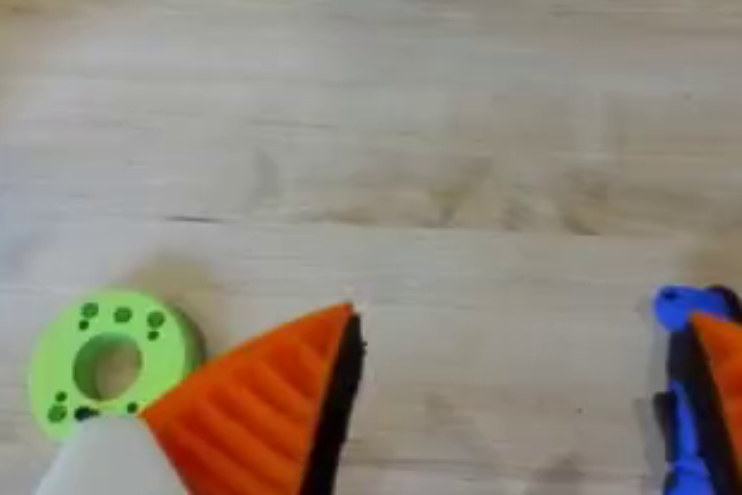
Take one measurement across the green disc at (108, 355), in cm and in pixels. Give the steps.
True size: about 9.2 cm
Endpoints: (33, 412), (175, 305)
Size in pixels = sqrt((175 - 33)^2 + (412 - 305)^2) = 178 px
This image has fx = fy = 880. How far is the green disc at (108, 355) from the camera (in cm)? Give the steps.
Depth = focal length * true size / size in pixels = 880 * 9.2 / 178 = 45.5 cm
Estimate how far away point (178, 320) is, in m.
0.47
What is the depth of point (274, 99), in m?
0.54
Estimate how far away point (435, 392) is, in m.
0.47
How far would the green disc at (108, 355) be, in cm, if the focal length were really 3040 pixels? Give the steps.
Depth = focal length * true size / size in pixels = 3040 * 9.2 / 178 = 157.1 cm
